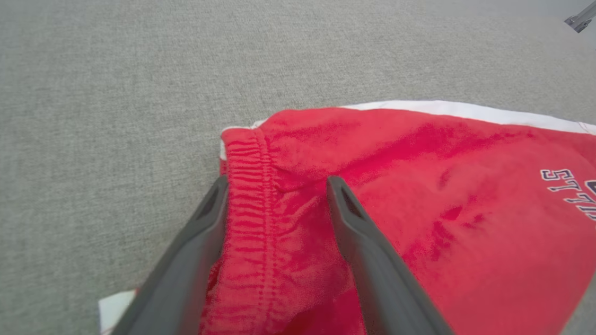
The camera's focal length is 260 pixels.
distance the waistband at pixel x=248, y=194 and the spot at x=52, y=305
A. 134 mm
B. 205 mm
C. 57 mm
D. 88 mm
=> D.
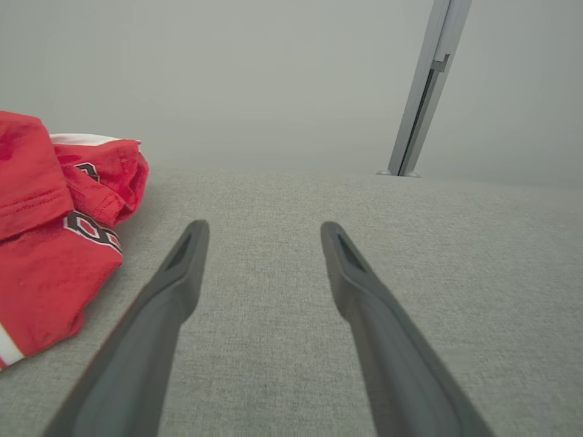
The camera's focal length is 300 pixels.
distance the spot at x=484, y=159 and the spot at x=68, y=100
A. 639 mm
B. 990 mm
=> B.
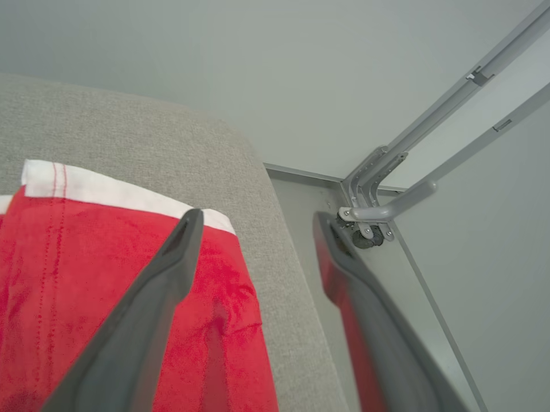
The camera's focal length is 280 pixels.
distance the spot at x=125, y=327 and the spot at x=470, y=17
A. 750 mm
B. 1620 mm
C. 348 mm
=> A.
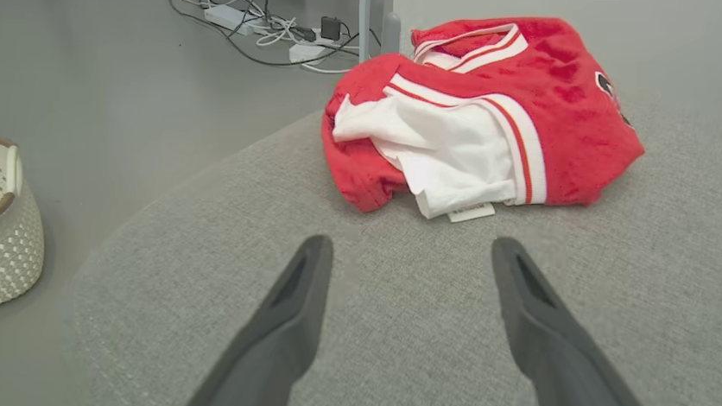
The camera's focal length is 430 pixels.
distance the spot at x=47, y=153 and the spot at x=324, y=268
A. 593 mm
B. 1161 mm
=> B.
